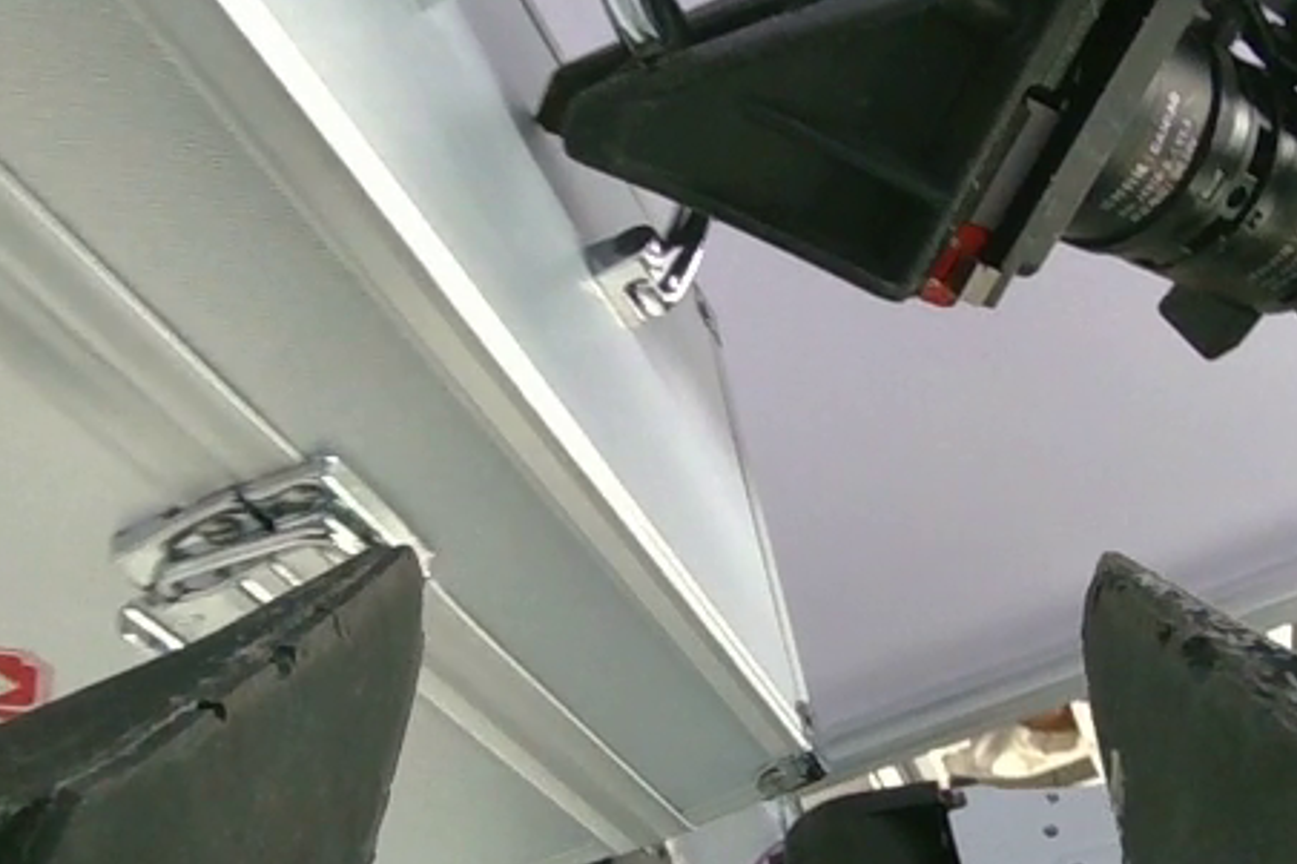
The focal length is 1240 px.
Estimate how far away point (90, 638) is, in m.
0.194
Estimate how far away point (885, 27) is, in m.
0.239
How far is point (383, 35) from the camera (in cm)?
18.5
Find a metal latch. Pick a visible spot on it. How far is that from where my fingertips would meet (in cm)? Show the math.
Where the fingertips would meet: at (739, 579), depth ≈ 14.9 cm
Metal latch: at (239, 546), depth ≈ 17.7 cm
Ahead = object depth - fingertip depth = 17.7 - 14.9 = 2.8 cm
Right of the fingertips ≈ -7.2 cm
Down from the fingertips ≈ -0.1 cm
Distance = √(ahead² + right² + down²) = √(2.8² + (-7.2)² + (-0.1)²) = 7.7 cm
